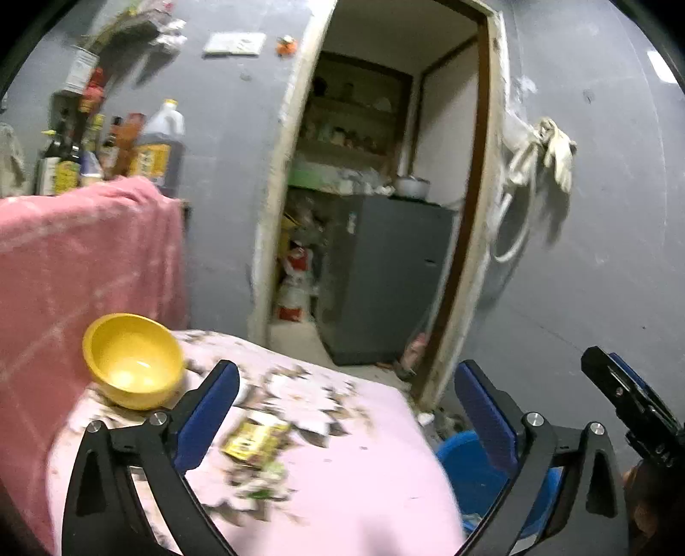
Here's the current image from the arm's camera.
The depth of the blue bucket at (480, 471) is 420 mm.
The Euclidean distance from the grey cabinet at (385, 278) to the pink flowered tablecloth at (343, 483) measures 1023 mm.
From the lens, the yellow bowl at (135, 362) is about 276 mm away.
